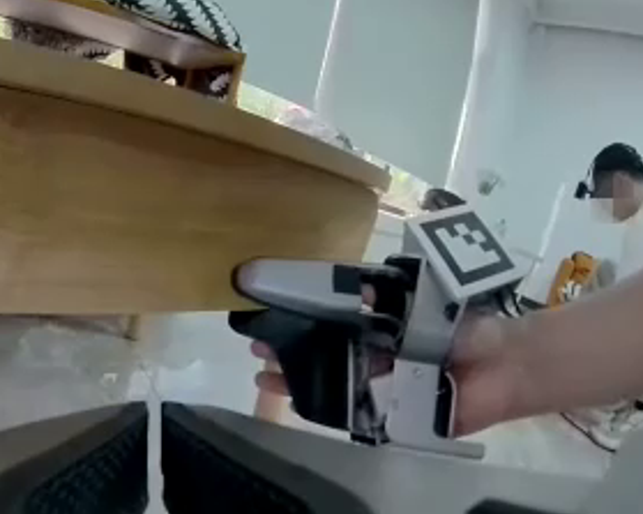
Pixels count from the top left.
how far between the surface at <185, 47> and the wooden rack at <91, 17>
21.7 cm

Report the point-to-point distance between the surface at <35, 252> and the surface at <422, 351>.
20.1 cm

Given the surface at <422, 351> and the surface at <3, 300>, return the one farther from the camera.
the surface at <422, 351>

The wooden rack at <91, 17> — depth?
46.6 cm

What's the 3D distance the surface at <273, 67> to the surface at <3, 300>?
146.5 cm

